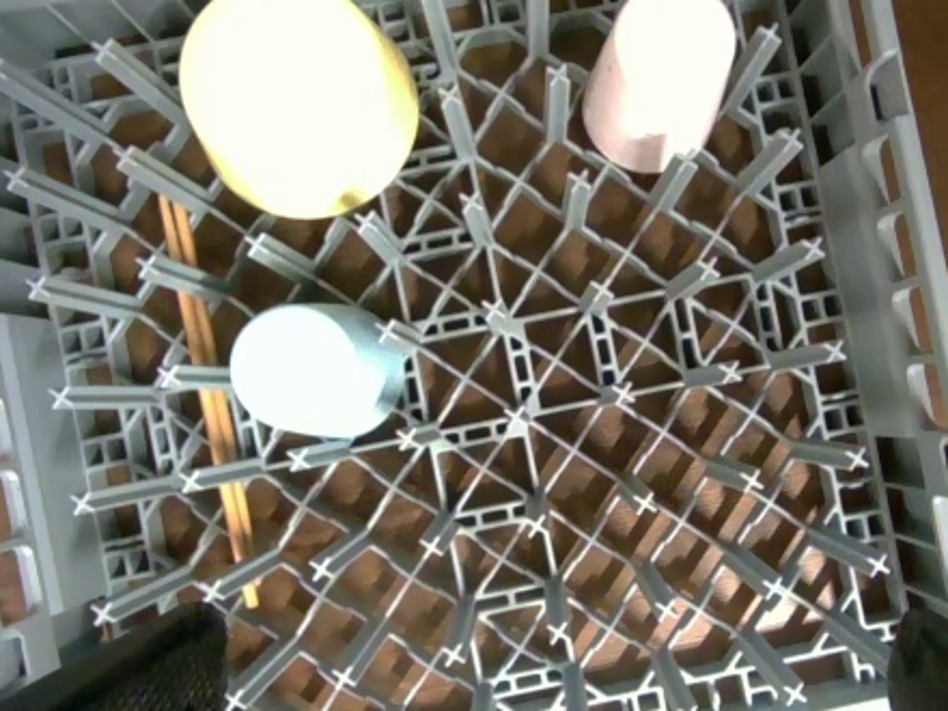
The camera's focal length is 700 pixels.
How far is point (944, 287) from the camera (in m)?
0.337
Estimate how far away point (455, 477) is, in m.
0.421
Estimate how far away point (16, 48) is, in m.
0.396
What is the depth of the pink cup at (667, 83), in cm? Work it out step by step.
True size ≈ 6.4 cm
Endpoints: (599, 60), (721, 101)
Size in pixels = √((721 − 599)² + (101 − 60)²) = 129 px
Depth = focal length × true size ÷ size in pixels = 700 × 6.4 ÷ 129 = 34.7 cm
